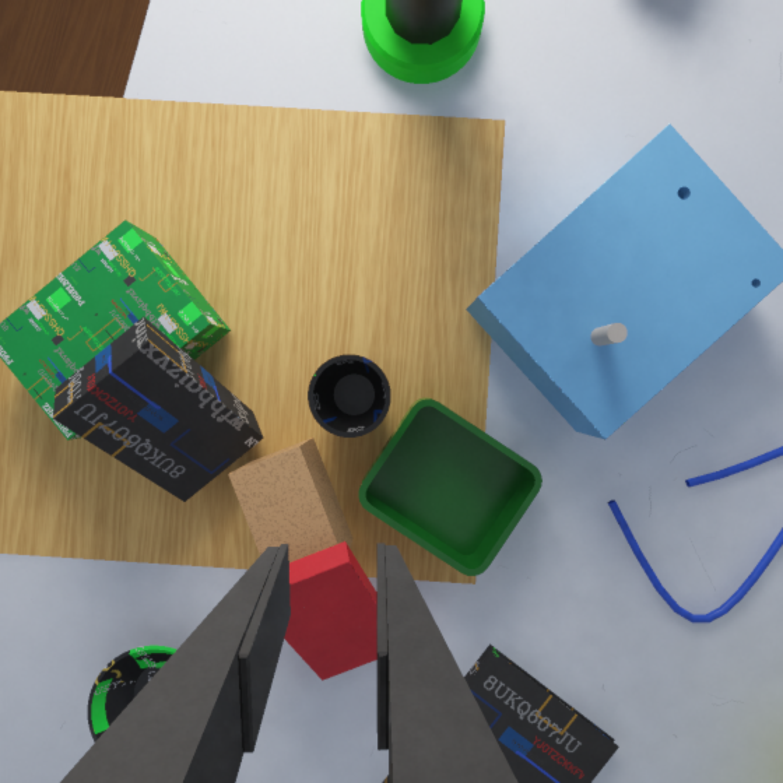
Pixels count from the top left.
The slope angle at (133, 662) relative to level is 49°.
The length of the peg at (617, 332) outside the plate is 3cm.
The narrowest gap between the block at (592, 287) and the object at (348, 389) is 8cm.
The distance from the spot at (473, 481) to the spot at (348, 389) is 12cm.
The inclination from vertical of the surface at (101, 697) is 39°.
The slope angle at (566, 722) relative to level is 0°.
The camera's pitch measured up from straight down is 1°.
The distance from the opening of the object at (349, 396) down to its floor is 4cm.
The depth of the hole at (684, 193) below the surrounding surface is 1cm.
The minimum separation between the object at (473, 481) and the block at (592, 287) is 4cm.
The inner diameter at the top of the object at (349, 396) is 5cm.
